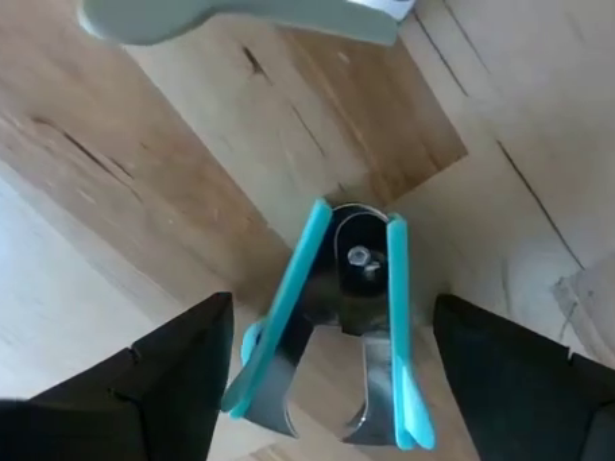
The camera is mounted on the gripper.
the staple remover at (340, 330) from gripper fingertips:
0.2 in
